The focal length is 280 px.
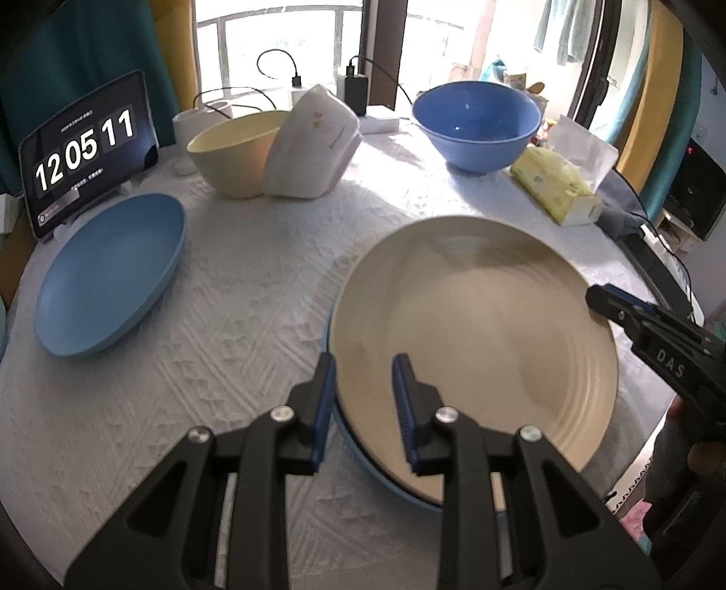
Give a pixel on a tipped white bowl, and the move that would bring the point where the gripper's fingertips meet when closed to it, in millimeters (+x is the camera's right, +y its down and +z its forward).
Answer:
[313, 145], offset (-36, -150, 63)

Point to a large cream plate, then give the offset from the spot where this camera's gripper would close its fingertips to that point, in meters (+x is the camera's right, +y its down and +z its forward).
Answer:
[490,344], offset (0.082, -0.003, 0.029)

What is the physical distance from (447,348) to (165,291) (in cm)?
21.3

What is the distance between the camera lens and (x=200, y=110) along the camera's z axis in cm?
28.3

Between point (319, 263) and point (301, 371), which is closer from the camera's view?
point (301, 371)

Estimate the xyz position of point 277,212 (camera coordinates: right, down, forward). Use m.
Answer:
(-0.079, -0.076, 0.247)

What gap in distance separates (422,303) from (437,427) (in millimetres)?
105

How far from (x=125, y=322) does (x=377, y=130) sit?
411 millimetres

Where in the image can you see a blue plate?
(386, 481)

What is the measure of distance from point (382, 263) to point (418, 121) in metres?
0.219

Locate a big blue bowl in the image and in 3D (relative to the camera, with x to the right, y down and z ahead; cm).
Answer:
(477, 122), at (16.8, -24.6, 31.9)

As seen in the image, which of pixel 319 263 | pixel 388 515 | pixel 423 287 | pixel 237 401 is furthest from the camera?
pixel 319 263

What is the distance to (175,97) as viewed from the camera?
0.277 m

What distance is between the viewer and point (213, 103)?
0.297 metres

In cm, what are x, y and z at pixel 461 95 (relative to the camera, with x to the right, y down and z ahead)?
(14.5, -28.5, 30.6)

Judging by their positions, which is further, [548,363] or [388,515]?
[548,363]

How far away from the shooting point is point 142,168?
0.274 metres

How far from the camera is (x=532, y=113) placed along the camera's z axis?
0.800 feet

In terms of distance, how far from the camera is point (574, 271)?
16.2 cm

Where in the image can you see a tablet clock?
[86,150]

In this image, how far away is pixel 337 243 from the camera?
0.228 meters

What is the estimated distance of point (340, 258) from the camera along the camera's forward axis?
218 millimetres

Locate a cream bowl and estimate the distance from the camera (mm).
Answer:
(231, 150), 198 mm
